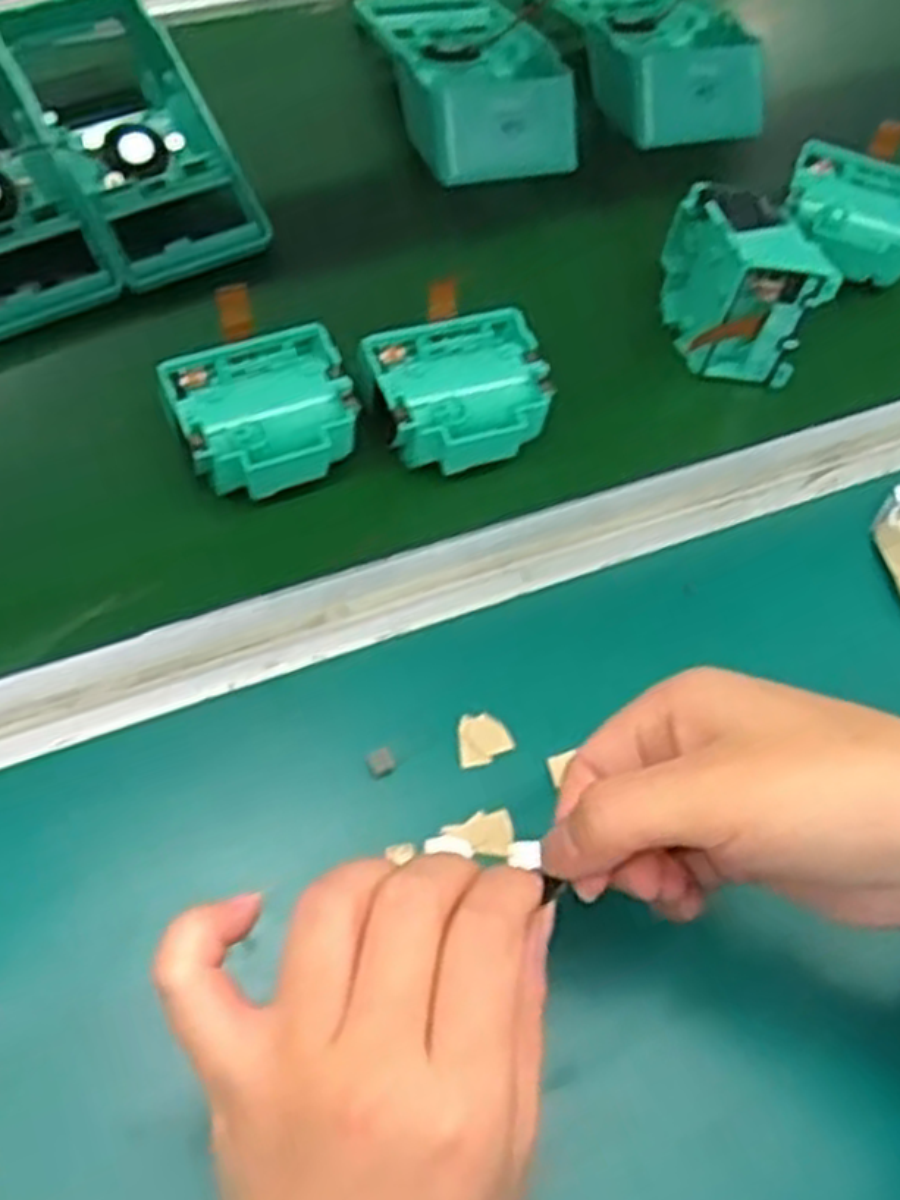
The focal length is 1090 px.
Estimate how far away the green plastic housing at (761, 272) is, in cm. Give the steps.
Edge pixels: (781, 208), (690, 371)
Real size ≈ 8.8 cm
Apparent size = sqrt((781 - 690)^2 + (371 - 208)^2) = 187 px
Distance = focal length * real size / apparent size = 1090 * 8.8 / 187 = 51.3 cm
